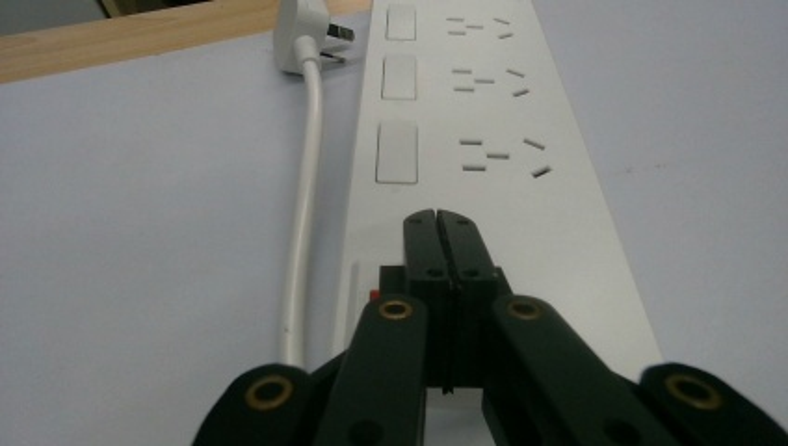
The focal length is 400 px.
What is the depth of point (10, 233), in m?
0.147
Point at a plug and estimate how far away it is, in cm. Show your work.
Position in the image: (305, 25)
Endpoints: (274, 37), (354, 37)
Size in the image = 354 - 274 = 80 px
Real size: about 4.1 cm
Depth = focal length * real size / size in the image = 400 * 4.1 / 80 = 20.5 cm
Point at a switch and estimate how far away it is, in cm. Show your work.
Position in the image: (398, 132)
Endpoints: (378, 152), (417, 152)
Size in the image = 417 - 378 = 39 px
Real size: about 1.4 cm
Depth = focal length * real size / size in the image = 400 * 1.4 / 39 = 14.4 cm
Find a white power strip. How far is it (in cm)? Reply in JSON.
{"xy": [471, 149], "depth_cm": 14.4}
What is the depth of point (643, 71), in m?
0.221
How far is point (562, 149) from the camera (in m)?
0.146
